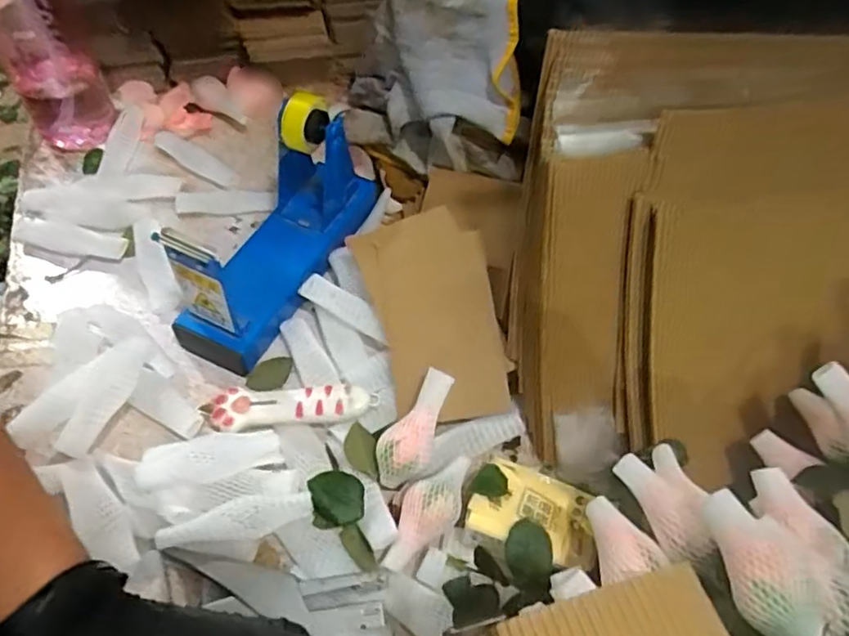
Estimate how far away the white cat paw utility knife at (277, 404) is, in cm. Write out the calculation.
Opposite edges: (199, 410), (376, 403)
Real size across the view ≈ 12.2 cm
Size in pixels = √((376 - 199)² + (410 - 403)²) = 177 px
Focal length ≈ 630 px
Distance = focal length · real size / size in pixels = 630 · 12.2 / 177 = 43.4 cm
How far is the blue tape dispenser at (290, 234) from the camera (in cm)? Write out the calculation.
Opposite edges: (342, 113), (175, 334)
Real size across the view ≈ 20.8 cm
Size in pixels = √((342 - 175)² + (334 - 113)²) = 277 px
Distance = focal length · real size / size in pixels = 630 · 20.8 / 277 = 47.3 cm
